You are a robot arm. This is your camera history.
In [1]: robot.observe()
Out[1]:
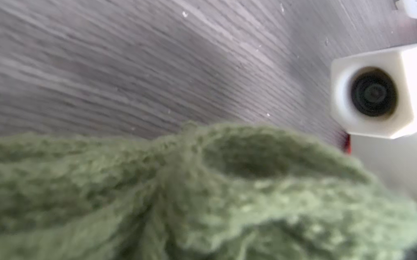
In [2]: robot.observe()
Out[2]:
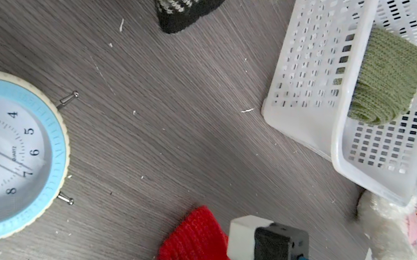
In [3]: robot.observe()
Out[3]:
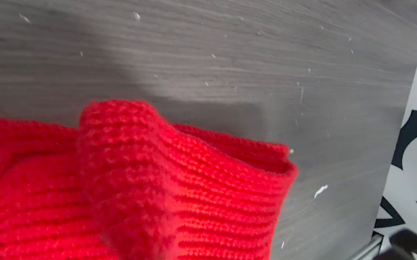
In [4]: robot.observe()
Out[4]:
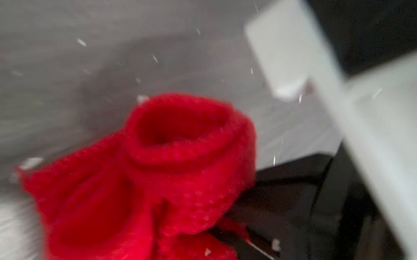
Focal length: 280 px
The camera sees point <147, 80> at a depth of 16.9 cm.
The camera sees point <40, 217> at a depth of 12.3 cm.
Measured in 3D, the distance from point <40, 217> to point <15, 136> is 4.1 cm.
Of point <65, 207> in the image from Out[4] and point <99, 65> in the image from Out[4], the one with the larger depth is point <99, 65> in the image from Out[4].
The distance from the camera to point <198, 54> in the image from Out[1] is 9.5 cm.
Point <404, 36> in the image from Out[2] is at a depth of 50.6 cm.
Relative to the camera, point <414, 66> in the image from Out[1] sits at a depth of 10.6 cm.
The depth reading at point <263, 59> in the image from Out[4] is 9.7 cm.
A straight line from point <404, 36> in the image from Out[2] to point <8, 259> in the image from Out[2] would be 59.1 cm long.
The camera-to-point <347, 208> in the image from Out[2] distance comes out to 64.7 cm.
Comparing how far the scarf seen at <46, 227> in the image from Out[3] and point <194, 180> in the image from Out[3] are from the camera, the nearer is the scarf seen at <46, 227> in the image from Out[3].
